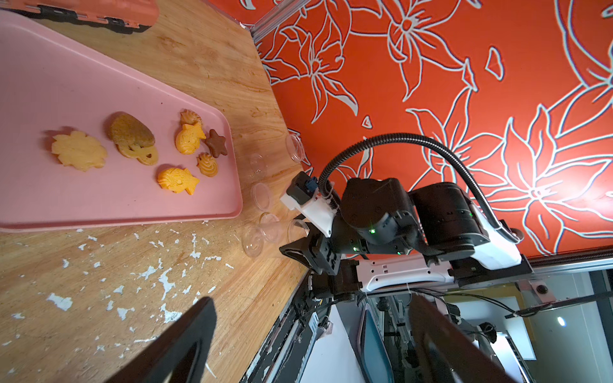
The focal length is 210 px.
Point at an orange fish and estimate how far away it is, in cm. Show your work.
Position in the image: (175, 180)
Endpoints: (176, 192), (180, 169)
Span in the image = √((180 − 176)² + (192 − 169)²) = 23 px
Real span ≈ 3.4 cm
Distance = focal length × real span / span in the image = 210 × 3.4 / 23 = 31.0 cm
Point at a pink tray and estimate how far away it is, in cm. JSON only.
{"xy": [64, 86], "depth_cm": 25.2}
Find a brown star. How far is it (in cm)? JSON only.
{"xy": [215, 141], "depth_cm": 41.2}
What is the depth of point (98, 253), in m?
0.237
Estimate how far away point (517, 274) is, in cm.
38.8
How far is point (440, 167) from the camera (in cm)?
69.2
